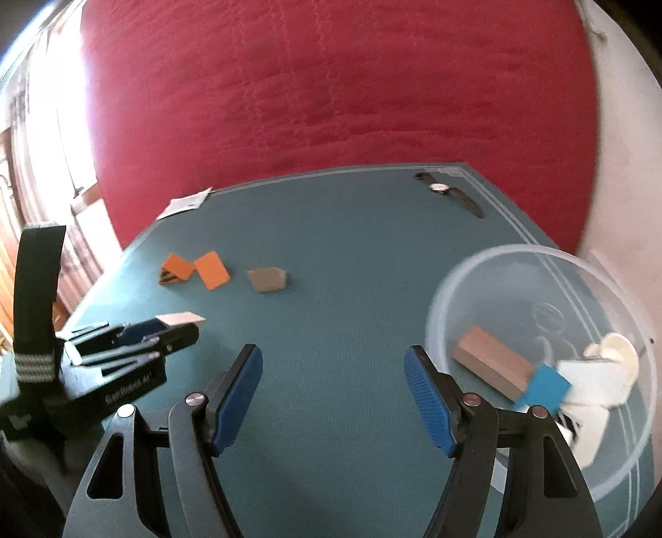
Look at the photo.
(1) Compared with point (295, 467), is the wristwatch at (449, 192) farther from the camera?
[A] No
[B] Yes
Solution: B
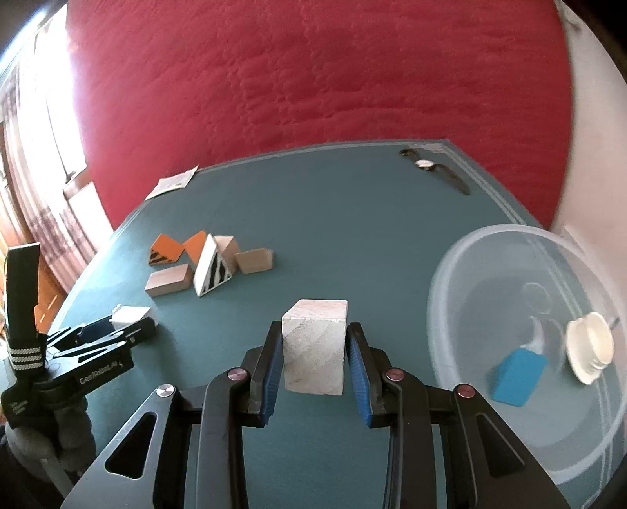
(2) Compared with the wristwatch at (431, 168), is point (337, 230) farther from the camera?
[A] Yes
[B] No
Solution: B
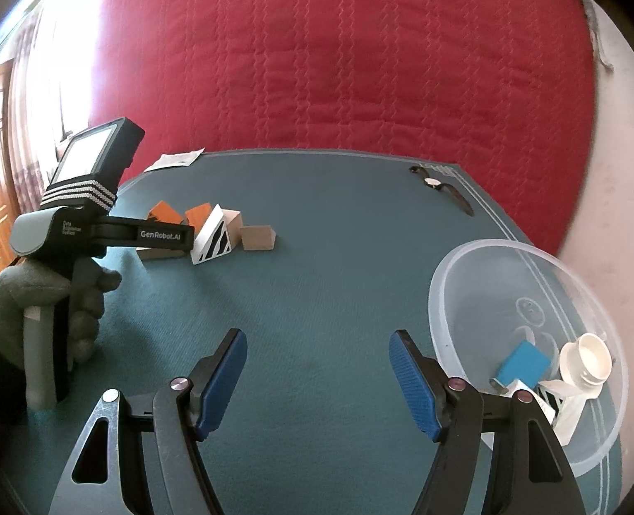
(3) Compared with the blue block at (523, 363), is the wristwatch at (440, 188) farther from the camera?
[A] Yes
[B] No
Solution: A
